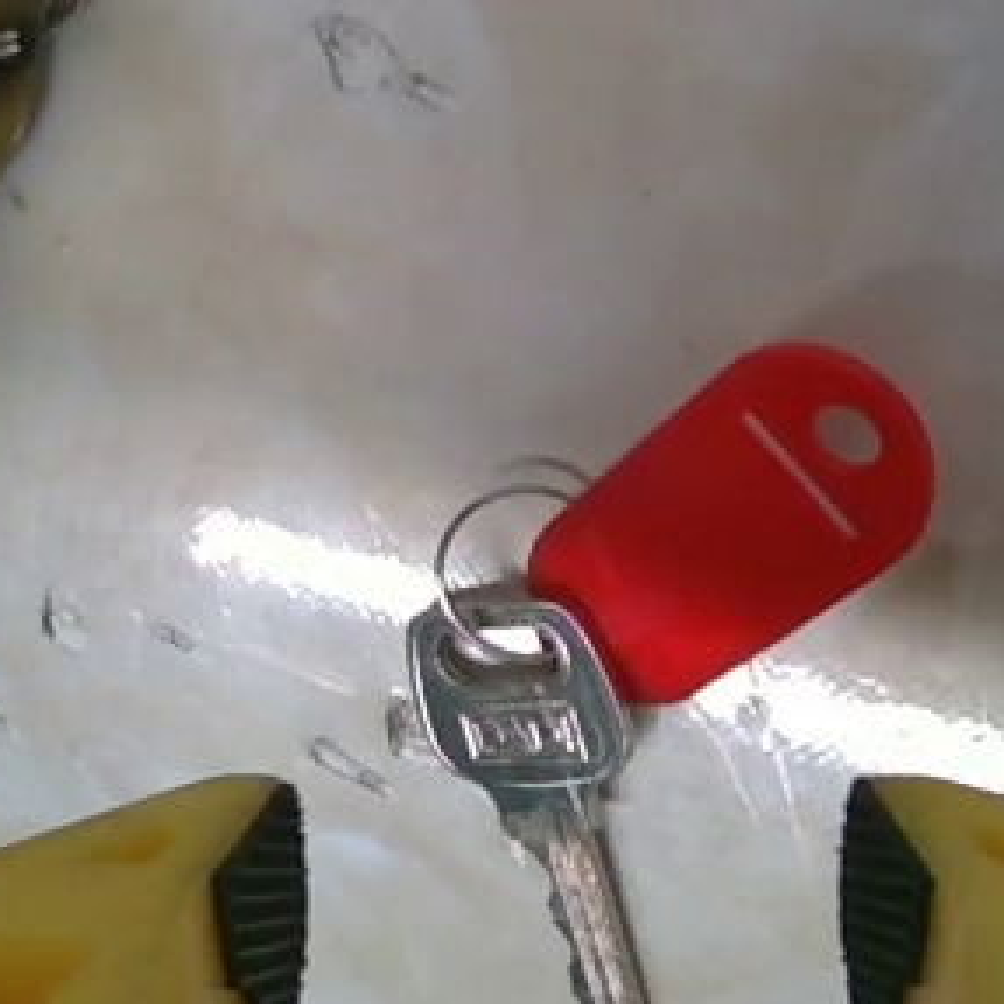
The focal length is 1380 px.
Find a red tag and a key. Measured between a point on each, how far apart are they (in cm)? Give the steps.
Red tag: at (781, 484), depth: about 12.0 cm
Key: at (533, 729), depth: about 14.1 cm
Difference across the image: about 3.5 cm
Depth difference = 14.1 - 12.0 = 2.1 cm
Straight-line distance = sqrt(difference across the image^2 + depth difference^2) = sqrt(3.5^2 + 2.1^2) = 4.1 cm
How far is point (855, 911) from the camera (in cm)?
9.0
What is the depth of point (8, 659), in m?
0.168
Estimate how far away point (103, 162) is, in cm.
15.3
